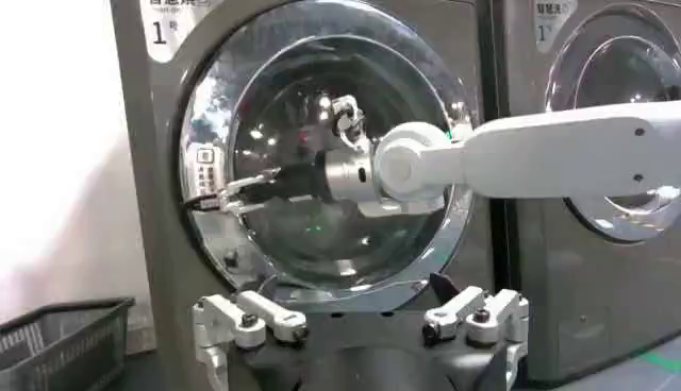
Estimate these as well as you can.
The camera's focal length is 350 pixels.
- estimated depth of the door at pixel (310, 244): 62.5 centimetres
